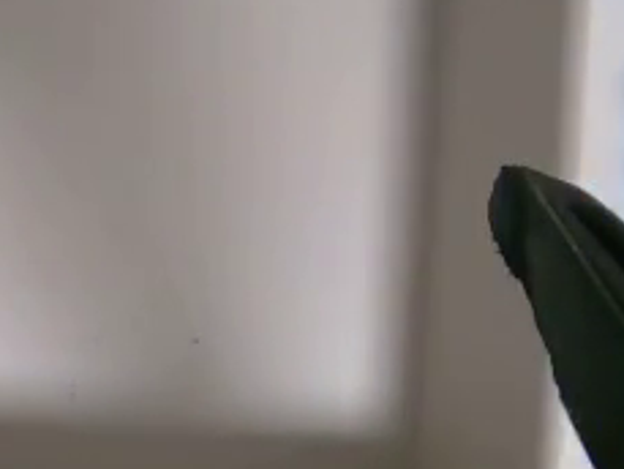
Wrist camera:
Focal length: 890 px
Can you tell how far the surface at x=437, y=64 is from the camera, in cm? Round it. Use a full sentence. From the viewpoint of this photo, the surface at x=437, y=64 is 46 cm away.
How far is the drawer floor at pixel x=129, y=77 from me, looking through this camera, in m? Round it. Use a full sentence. The drawer floor at pixel x=129, y=77 lies at roughly 0.42 m from the camera.
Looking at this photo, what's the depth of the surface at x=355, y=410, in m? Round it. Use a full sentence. The distance from the camera to the surface at x=355, y=410 is 0.47 m.
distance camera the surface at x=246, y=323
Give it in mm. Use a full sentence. The estimated depth of the surface at x=246, y=323 from the camera is 448 mm.
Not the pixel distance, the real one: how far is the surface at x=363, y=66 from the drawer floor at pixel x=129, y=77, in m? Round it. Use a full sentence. The real-world distance between the surface at x=363, y=66 and the drawer floor at pixel x=129, y=77 is approximately 0.12 m.
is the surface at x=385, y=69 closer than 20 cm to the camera No
